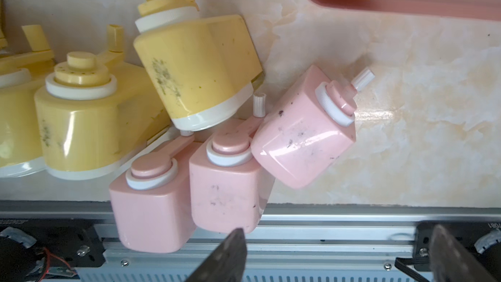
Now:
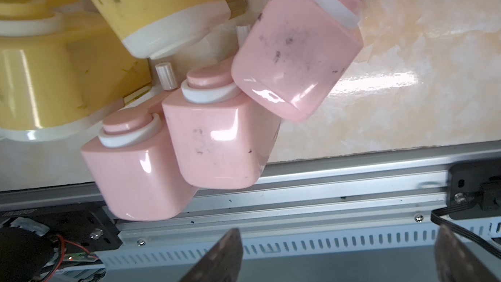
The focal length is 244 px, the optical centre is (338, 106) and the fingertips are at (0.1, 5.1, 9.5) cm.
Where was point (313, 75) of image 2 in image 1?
[315, 159]
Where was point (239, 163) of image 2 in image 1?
[244, 215]
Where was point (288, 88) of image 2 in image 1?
[295, 166]
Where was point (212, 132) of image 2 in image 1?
[226, 189]
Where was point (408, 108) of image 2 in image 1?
[387, 172]
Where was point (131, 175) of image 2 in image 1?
[148, 214]
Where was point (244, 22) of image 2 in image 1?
[260, 92]
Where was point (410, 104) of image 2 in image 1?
[389, 170]
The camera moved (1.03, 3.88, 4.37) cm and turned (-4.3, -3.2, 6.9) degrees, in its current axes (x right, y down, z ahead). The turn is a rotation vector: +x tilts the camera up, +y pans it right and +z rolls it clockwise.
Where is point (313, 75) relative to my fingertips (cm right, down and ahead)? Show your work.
In image 1: (315, 159)
Lens distortion: small, but non-square pixels can throw off triangulation
Depth by eye ≈ 13.4 cm
Right of the camera = (x − centre x) × depth / focal length = (313 − 338) × 13.4 / 244 = -1.4 cm
Down from the camera = (y − centre y) × depth / focal length = (75 − 106) × 13.4 / 244 = -1.7 cm
Offset = (right, down, depth) − fingertips = (-1.4, -1.7, 13.4) − (0.1, 5.1, 9.5) = (-1.5, -6.8, 3.9) cm
Between the fingers? no
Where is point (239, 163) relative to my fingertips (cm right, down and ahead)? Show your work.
In image 1: (244, 215)
Lens distortion: small, but non-square pixels can throw off triangulation
Depth by eye ≈ 16.2 cm
Right of the camera ≈ -6.6 cm
Down from the camera ≈ 3.5 cm
Offset = (right, down, depth) − fingertips = (-6.6, 3.5, 16.2) − (0.1, 5.1, 9.5) = (-6.7, -1.6, 6.7) cm
Between the fingers? no
